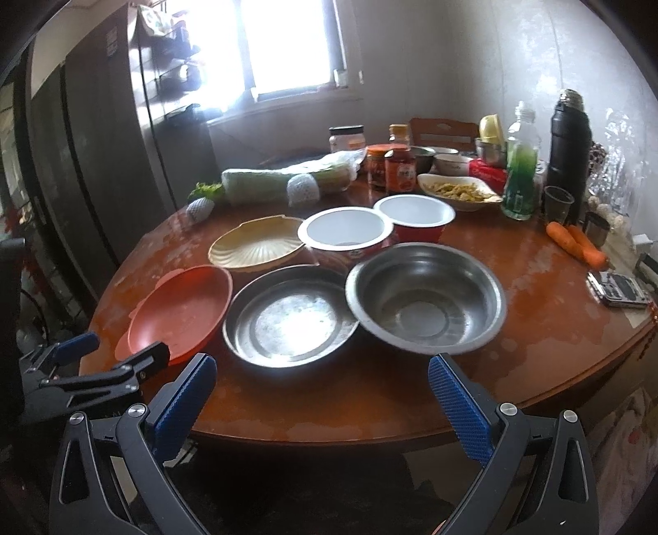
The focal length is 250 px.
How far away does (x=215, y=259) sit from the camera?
335 millimetres

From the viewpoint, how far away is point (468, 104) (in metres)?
1.017

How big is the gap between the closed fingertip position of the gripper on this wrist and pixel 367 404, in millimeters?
80

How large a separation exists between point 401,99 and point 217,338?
1548 millimetres

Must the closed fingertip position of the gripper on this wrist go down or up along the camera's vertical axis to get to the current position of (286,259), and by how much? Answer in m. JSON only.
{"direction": "up", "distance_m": 0.063}

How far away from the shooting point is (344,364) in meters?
0.207

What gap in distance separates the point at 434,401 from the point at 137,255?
581 millimetres

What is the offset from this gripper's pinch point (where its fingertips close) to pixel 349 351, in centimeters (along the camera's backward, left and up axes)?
(-8.7, -2.0, -2.5)

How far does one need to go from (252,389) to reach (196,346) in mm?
63

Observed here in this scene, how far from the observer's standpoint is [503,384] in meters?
0.162

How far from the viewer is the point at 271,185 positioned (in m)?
0.488

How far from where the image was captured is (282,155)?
4.221 feet

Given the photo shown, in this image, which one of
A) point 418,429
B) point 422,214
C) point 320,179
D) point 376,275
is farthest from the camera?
point 320,179

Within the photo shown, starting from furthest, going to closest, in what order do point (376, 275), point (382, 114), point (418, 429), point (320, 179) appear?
point (382, 114) > point (320, 179) > point (376, 275) > point (418, 429)

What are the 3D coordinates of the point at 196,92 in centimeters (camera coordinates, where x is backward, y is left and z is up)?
(-97.7, 71.2, 104.3)

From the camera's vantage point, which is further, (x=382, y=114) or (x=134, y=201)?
(x=382, y=114)

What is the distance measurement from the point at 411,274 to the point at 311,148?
1.302 m

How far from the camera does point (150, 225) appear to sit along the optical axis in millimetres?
893

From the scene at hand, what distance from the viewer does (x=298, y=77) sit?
3.761 feet

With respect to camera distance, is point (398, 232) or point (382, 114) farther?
point (382, 114)

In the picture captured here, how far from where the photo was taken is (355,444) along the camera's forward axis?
0.499 feet

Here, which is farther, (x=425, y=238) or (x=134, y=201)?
(x=134, y=201)

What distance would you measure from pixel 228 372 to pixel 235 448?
7.1cm

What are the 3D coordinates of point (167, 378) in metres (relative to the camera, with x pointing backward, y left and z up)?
(-0.205, 0.157, -0.097)

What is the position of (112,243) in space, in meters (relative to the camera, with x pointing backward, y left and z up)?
(-0.933, 1.070, 0.194)

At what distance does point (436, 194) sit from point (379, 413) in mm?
419

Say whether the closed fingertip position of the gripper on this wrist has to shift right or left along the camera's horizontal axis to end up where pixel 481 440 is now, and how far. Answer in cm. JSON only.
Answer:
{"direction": "right", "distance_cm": 4.9}
